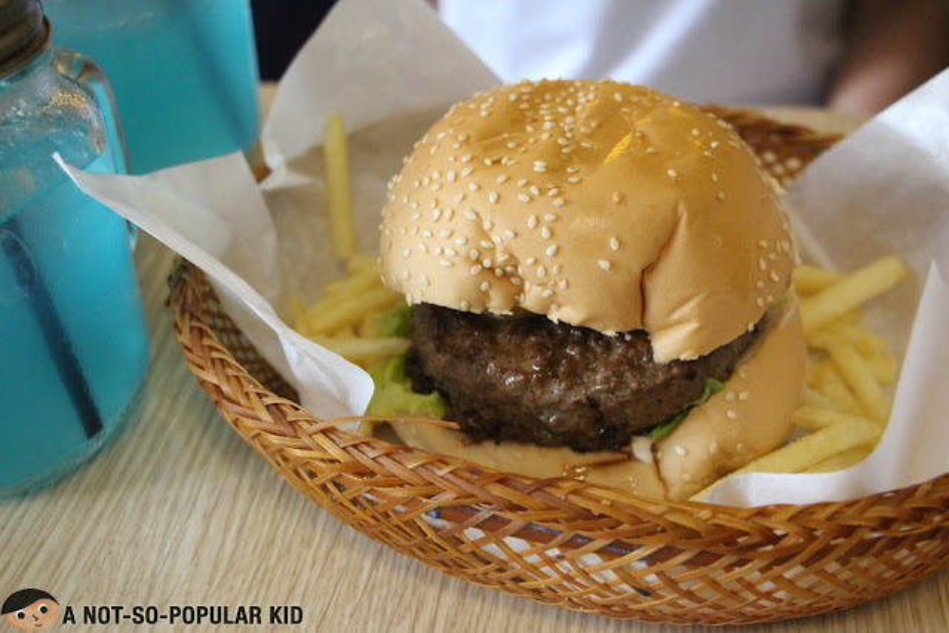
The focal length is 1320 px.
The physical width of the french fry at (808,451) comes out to 8 mm.
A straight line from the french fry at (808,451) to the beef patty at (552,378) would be 70 mm long.
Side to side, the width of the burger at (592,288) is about 113 mm.
